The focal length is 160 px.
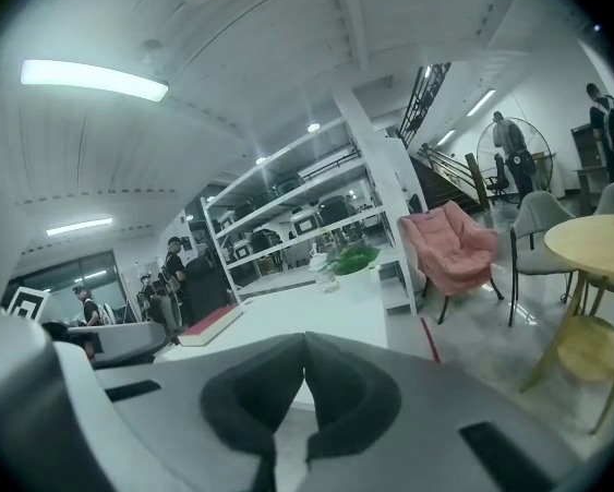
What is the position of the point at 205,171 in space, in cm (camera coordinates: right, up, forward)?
(-181.9, 135.5, 255.0)

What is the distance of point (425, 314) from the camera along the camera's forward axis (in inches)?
48.13

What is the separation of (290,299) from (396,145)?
13.446 feet

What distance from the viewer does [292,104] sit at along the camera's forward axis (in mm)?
1851

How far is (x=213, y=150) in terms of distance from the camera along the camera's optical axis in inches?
86.22

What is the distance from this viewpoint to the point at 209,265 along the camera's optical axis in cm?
113.6

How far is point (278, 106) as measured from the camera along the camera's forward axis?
6.104 ft

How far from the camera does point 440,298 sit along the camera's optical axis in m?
1.337

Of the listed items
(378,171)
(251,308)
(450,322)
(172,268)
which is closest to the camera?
(251,308)

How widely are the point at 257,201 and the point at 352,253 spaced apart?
1562 millimetres

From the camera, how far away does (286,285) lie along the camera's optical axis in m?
1.664

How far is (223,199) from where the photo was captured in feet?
6.277

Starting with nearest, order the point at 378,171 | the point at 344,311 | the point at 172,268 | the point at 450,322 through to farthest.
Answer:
the point at 344,311 < the point at 450,322 < the point at 378,171 < the point at 172,268

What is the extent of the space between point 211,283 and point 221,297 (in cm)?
16.0

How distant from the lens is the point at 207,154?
223.1cm

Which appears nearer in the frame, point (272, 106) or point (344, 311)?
point (344, 311)

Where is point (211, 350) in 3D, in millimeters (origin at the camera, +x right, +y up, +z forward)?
(-315, -342, 433)

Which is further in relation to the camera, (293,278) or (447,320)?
(293,278)

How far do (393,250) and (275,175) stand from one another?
5.152ft

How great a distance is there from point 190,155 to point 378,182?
2.704 metres

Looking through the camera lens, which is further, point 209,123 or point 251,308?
point 209,123

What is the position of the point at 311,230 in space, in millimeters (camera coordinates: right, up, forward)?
(43, 153, 1622)

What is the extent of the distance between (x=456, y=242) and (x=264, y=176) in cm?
212.8
